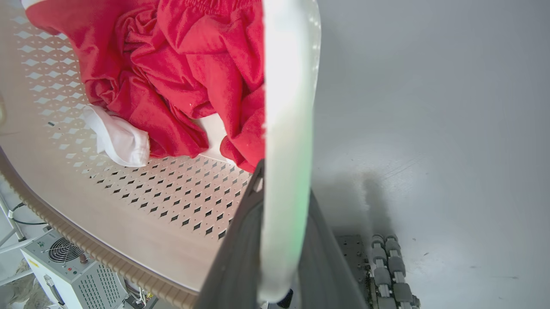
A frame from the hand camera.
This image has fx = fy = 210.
Prompt: what is distance of point (444, 268) to the camera
Give it in centimeters.
Response: 37.0 cm

Prompt: Point (325, 196) closer than 28 cm to the lens? Yes or no?
Response: No

Prompt: How much is the distance from point (360, 119) to point (447, 207), in centimeters?
Response: 20.4 cm

